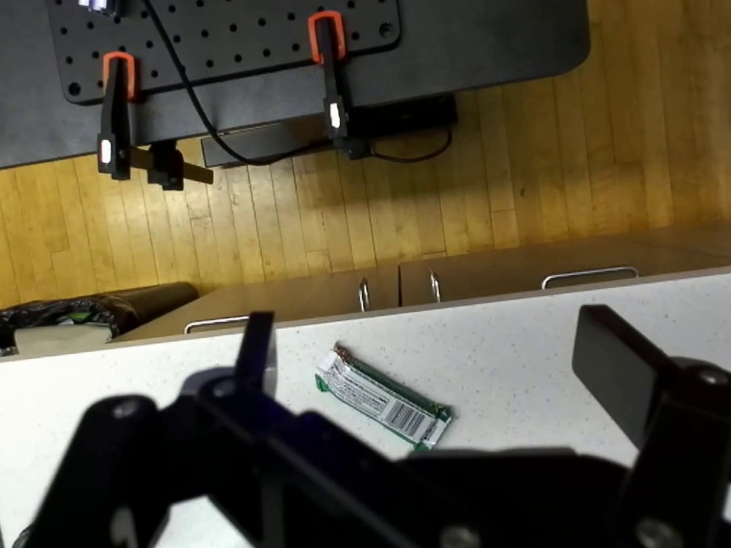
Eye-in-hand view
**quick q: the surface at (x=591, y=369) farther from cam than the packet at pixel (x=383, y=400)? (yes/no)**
no

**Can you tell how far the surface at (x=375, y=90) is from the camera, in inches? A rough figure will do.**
Somewhere near 19 in.

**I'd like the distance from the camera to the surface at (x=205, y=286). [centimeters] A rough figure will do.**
Close to 145 cm.

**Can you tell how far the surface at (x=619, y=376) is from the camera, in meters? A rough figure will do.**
The depth is 0.14 m.

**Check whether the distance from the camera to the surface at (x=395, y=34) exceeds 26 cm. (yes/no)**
yes

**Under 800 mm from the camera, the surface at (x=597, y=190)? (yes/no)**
no

